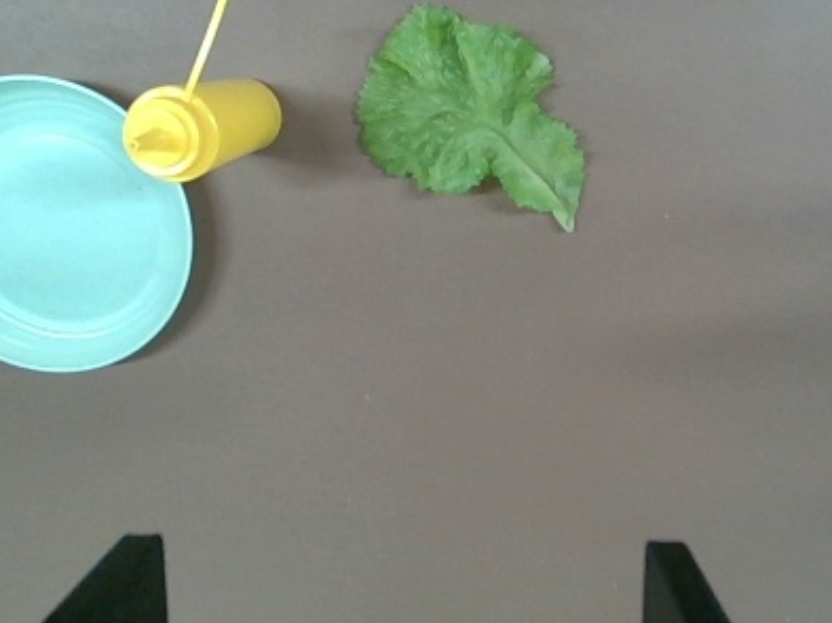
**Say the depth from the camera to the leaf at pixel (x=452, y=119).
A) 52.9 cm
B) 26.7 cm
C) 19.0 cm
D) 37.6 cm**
A

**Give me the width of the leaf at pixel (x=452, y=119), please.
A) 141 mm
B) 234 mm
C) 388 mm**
A

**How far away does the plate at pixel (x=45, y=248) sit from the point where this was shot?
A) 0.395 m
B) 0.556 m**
B

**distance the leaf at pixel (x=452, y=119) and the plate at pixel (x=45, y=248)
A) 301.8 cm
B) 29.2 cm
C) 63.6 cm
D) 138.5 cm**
B

